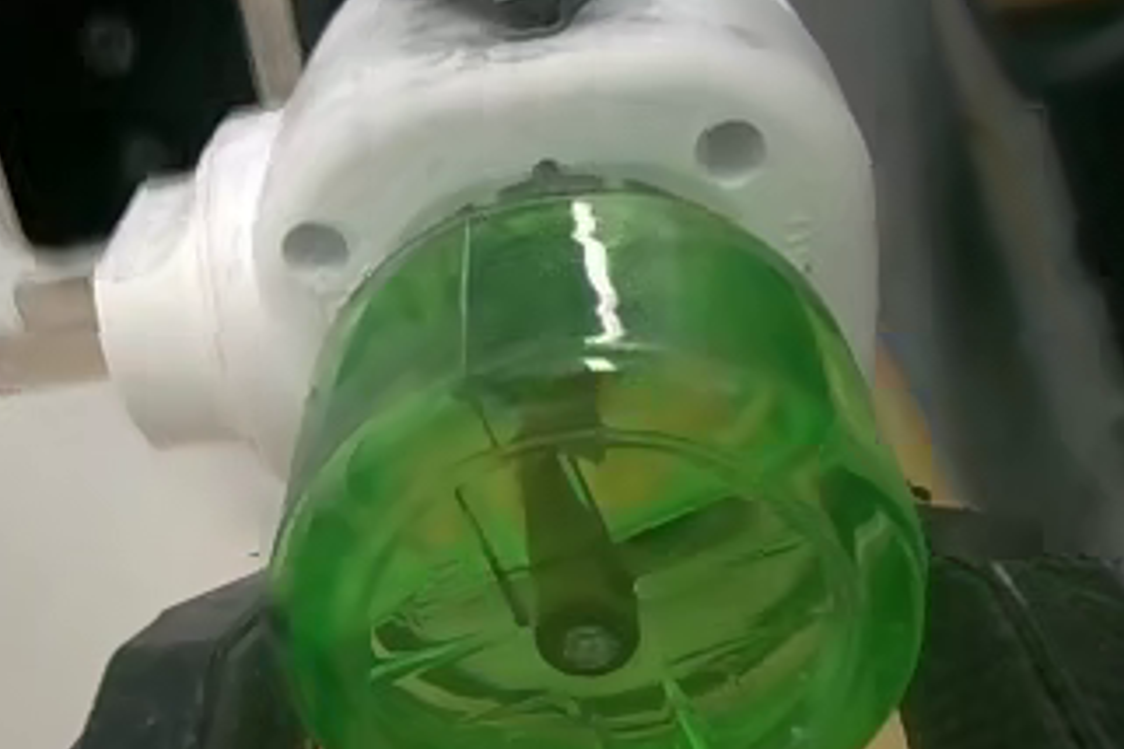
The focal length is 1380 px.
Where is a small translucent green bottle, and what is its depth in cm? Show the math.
Location: (604, 554)
Edges: (274, 589), (889, 453)
Size in pixels = sqrt((889 - 274)^2 + (589 - 453)^2) = 630 px
True size: about 4.0 cm
Depth = focal length * true size / size in pixels = 1380 * 4.0 / 630 = 8.8 cm
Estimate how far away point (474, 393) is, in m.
0.083
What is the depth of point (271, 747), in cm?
8.9
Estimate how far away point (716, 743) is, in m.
0.094
